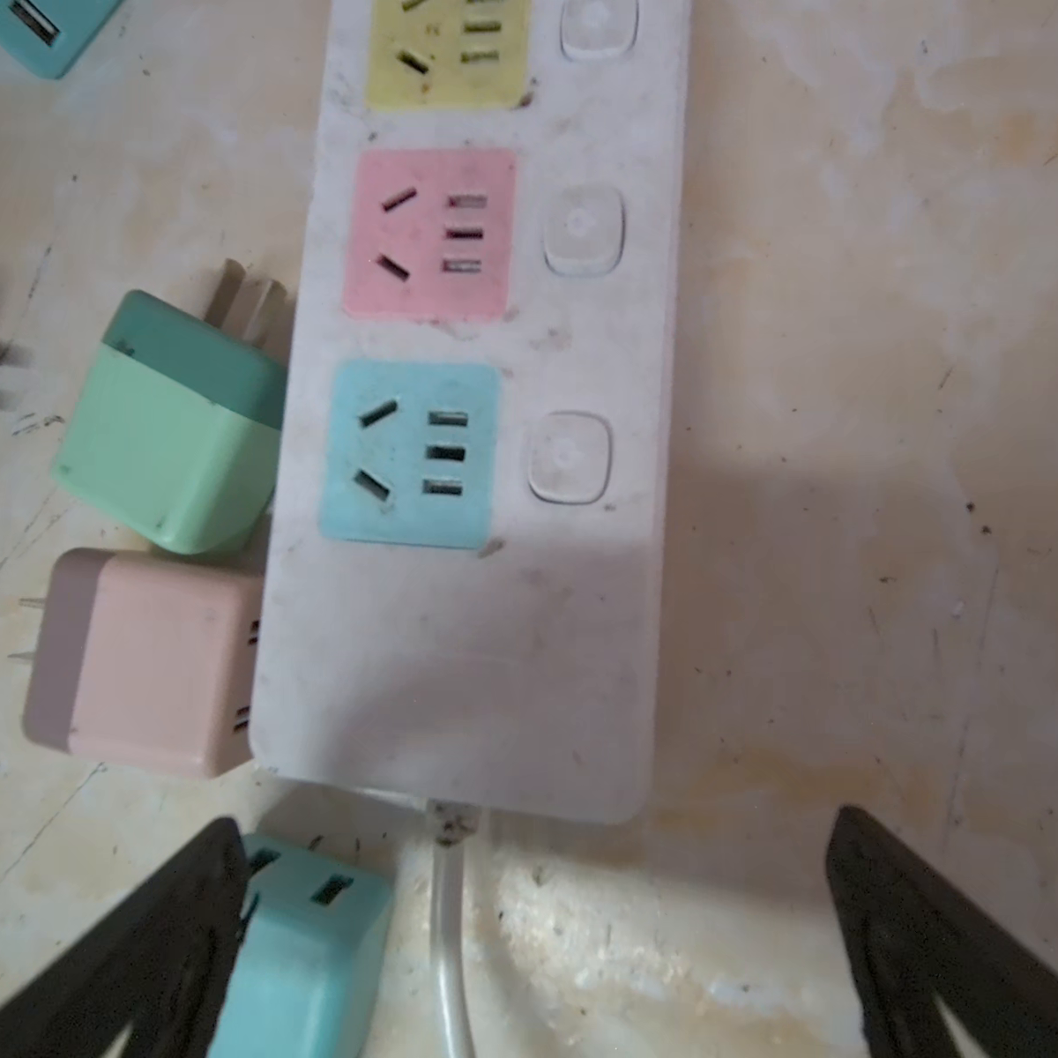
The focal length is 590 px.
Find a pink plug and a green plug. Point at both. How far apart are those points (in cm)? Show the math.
Pink plug: at (150, 659), depth ~ 11.9 cm
Green plug: at (176, 430), depth ~ 12.5 cm
Offset across the image ~ 4.4 cm
Depth offset = 12.5 - 11.9 = 0.6 cm
Straight-line distance = sqrt(offset across the image**2 + depth offset**2) = sqrt(4.4**2 + 0.6**2) = 4.4 cm
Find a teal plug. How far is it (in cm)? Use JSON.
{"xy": [304, 953], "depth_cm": 11.6}
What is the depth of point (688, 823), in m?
0.13
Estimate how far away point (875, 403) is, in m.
0.13
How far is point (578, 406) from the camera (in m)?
0.11
